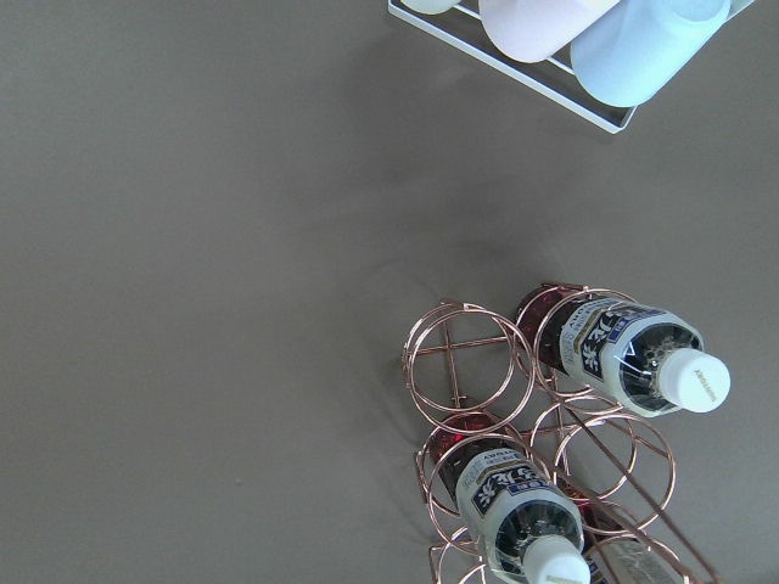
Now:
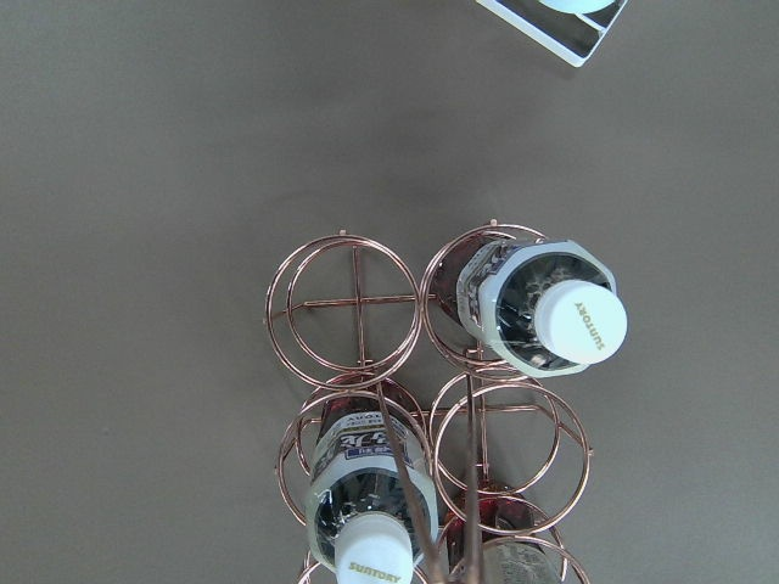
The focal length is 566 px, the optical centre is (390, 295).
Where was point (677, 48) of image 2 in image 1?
[693, 111]
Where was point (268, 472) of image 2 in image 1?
[383, 500]
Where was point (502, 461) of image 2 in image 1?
[580, 469]
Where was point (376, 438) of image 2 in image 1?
[522, 474]
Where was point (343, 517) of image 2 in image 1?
[522, 542]
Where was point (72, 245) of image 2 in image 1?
[194, 324]
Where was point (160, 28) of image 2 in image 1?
[255, 128]
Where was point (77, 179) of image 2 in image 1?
[193, 267]
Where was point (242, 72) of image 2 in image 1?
[331, 161]
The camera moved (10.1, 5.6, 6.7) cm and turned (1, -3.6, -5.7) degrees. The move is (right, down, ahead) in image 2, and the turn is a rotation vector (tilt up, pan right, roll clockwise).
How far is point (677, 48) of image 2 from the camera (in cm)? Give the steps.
In image 1: (693, 111)
Lens distortion: small
Corrected for the turn = (693, 111) rotated by (-1, 3.6, 5.7) degrees = (756, 149)
Shift in y = 149 − 48 = 101 px
Pixels from centre = 149 − 295 = -146 px
Depth = (focal length × move down − pixels from centre × move ahead) ÷ shift = (566 × 5.6 − (-146) × 6.7) ÷ 101 = (3169.6 − (-978.2)) ÷ 101 = 4147.8 ÷ 101 = 41.1 cm
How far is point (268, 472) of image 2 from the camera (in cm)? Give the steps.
In image 1: (383, 500)
Lens distortion: small
Corrected for the turn = (383, 500) rotated by (-1, 3.6, 5.7) degrees = (398, 511)
Shift in x = 398 − 268 = 130 px
Pixels from centre = 398 − 390 = 8 px
Depth = (focal length × move right − pixels from centre × move ahead) ÷ shift = (566 × 10.1 − 8 × 6.7) ÷ 130 = (5716.6 − 53.6) ÷ 130 = 5663 ÷ 130 = 43.6 cm
